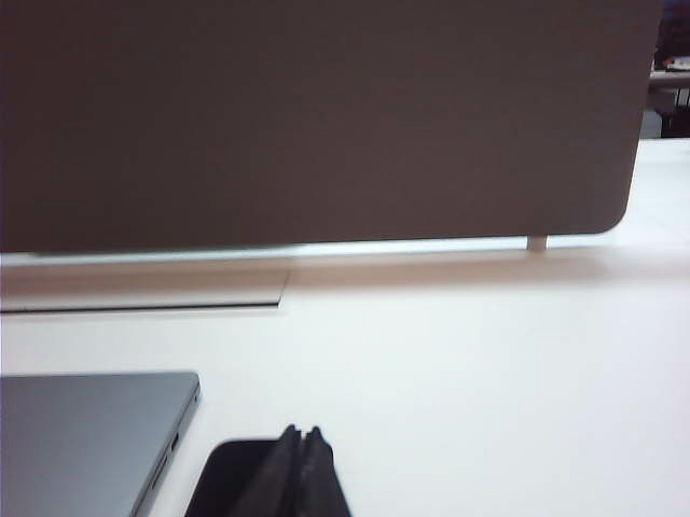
The distance from the camera to point 637,251 minus the distance to point 460,57 comes out to 101 mm.
Along the optical axis, point 352,345 is offset behind point 473,408 by 88 mm.
Of point 245,321 and point 190,164, the one with the larger depth is point 190,164.
The actual distance between point 245,321 and point 352,345 is close to 121 mm.
